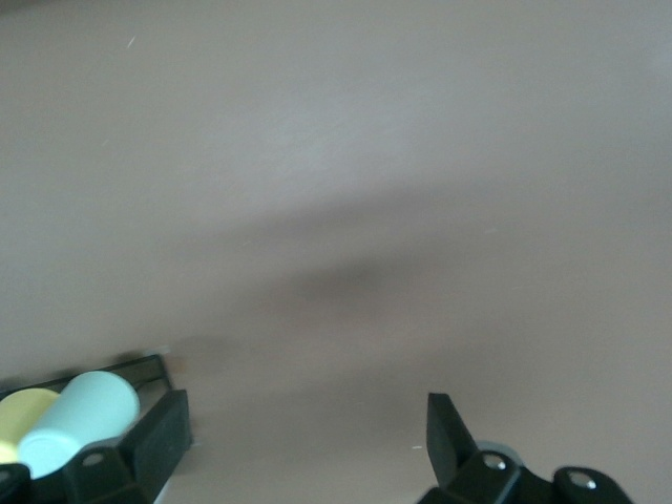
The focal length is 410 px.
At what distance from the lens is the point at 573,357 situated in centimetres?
51.0

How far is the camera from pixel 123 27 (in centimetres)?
42.3

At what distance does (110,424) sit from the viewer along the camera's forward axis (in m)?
0.38

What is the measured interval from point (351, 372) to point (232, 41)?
0.40m

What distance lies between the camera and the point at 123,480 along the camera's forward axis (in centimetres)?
10.1

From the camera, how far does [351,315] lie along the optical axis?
493 millimetres

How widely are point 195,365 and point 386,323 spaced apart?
0.24 meters

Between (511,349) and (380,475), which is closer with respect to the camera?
(511,349)

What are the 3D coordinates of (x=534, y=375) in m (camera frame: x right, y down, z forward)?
(0.250, 0.155, 0.514)

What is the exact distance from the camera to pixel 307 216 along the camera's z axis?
468mm

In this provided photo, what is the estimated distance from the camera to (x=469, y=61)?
0.44m

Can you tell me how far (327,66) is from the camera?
0.44 meters

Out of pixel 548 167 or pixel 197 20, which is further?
pixel 548 167

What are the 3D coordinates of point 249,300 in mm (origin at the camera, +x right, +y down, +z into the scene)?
(-107, 56, 486)

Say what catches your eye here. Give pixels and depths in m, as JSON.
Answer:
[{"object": "mint-green cup", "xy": [79, 421], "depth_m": 0.359}]

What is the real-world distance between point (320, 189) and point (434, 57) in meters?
0.19

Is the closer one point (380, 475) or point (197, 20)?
point (197, 20)

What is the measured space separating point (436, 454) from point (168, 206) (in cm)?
41.6
